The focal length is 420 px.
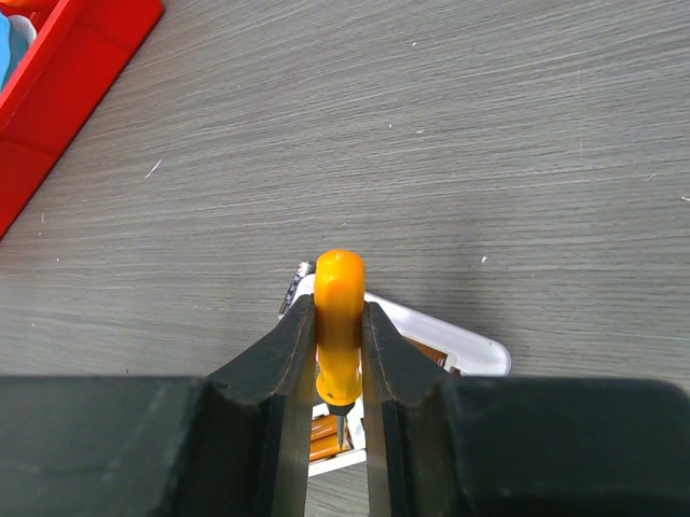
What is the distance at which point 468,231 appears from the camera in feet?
0.780

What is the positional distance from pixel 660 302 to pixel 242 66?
1.104ft

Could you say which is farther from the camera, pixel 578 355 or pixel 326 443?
pixel 326 443

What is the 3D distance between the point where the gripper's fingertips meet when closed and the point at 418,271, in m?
0.108

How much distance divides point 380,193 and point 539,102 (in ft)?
0.340

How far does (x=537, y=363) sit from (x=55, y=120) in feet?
1.622

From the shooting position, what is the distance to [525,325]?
21.5cm

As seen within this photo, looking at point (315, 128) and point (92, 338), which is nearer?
point (315, 128)

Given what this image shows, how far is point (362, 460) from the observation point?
0.233 metres

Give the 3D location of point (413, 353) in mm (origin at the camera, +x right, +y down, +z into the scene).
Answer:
(15, 22, 95)

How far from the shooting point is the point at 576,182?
0.707 feet

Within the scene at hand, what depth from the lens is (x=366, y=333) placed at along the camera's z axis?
0.366 ft

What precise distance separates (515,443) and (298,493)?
0.062 meters

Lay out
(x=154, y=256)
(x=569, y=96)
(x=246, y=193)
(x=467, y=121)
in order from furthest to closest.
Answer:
1. (x=154, y=256)
2. (x=246, y=193)
3. (x=467, y=121)
4. (x=569, y=96)

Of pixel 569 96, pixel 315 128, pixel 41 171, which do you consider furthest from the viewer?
pixel 41 171

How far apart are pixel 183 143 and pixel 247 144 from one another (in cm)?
7.6

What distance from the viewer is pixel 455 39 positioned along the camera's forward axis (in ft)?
0.864

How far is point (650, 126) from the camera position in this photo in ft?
0.669

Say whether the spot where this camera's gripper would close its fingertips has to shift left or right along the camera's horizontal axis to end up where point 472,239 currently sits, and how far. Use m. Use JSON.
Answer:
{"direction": "right", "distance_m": 0.073}

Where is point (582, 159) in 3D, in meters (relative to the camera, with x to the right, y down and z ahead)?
(0.122, -0.051, 0.216)

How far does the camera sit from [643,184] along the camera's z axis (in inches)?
7.93

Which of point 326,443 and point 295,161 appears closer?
point 326,443

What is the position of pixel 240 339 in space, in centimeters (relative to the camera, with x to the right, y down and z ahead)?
(-7.5, 5.8, 30.1)

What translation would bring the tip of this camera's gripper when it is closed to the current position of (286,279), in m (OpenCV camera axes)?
(-0.039, -0.003, 0.142)

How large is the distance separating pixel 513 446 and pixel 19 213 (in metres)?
0.611

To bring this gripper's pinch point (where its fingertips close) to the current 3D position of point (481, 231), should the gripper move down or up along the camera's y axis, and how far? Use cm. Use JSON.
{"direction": "up", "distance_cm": 3.3}

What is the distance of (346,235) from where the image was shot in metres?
0.275
